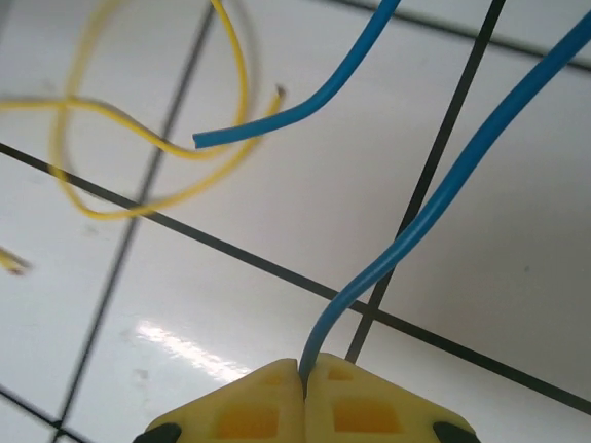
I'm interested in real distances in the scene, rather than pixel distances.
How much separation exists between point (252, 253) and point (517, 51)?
11.4 cm

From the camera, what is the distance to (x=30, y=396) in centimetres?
17.2

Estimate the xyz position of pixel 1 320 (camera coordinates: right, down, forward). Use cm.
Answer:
(-13.0, 4.4, 17.7)

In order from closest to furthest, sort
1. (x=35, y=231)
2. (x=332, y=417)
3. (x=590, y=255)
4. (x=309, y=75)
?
(x=332, y=417)
(x=590, y=255)
(x=309, y=75)
(x=35, y=231)

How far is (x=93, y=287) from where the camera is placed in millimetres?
167

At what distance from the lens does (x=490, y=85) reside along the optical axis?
136 millimetres

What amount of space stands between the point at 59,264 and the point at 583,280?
0.197 metres

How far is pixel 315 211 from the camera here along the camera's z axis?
0.483 feet

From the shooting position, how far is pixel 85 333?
0.167 meters

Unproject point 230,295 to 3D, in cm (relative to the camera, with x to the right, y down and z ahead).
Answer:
(-2.5, 2.8, 15.3)

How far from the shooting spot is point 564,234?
0.422ft

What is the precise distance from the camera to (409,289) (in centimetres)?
13.9

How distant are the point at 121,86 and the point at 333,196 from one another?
3.92 inches

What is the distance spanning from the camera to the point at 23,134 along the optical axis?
7.01 inches

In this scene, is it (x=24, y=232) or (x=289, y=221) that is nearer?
(x=289, y=221)

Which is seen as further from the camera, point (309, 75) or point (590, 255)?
point (309, 75)

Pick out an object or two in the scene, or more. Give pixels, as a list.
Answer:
- yellow cable [66,103]
- blue cable [450,185]

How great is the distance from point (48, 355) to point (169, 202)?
8.5 cm
